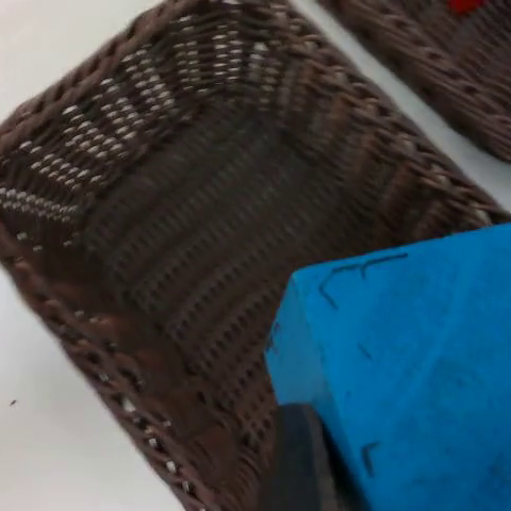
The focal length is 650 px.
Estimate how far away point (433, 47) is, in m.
0.307
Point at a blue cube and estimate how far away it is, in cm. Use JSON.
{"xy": [423, 346], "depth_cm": 10.6}
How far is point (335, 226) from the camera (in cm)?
34.5
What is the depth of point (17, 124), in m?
0.318
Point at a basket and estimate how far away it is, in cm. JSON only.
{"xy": [216, 154], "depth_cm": 35.9}
